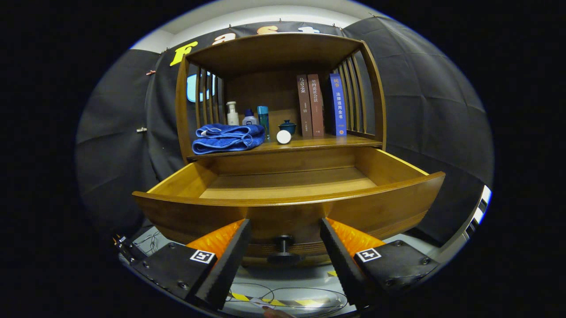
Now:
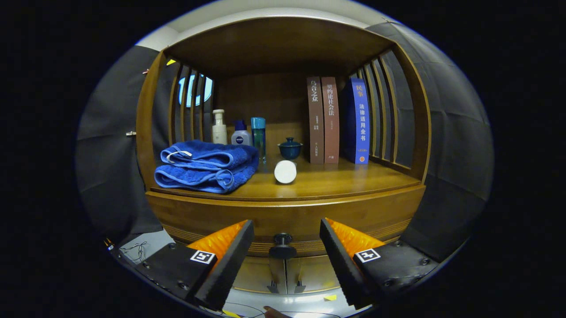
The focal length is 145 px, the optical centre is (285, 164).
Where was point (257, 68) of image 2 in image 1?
[257, 68]
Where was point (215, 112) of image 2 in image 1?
[228, 103]
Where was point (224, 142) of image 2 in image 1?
[238, 124]
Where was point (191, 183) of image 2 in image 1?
[223, 146]
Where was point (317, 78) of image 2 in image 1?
[304, 76]
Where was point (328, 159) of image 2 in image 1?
[316, 133]
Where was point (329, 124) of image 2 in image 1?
[314, 108]
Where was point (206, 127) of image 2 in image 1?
[220, 116]
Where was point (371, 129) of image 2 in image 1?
[347, 110]
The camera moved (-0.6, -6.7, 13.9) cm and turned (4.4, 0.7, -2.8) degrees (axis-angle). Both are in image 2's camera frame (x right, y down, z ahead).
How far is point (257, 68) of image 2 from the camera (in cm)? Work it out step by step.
Same point in image 1: (257, 68)
Lens distortion: too large to triangulate
Depth by eye: about 39.8 cm
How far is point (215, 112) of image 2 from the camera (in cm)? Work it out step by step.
Same point in image 1: (228, 103)
Lens distortion: too large to triangulate
Depth by eye: about 36.2 cm
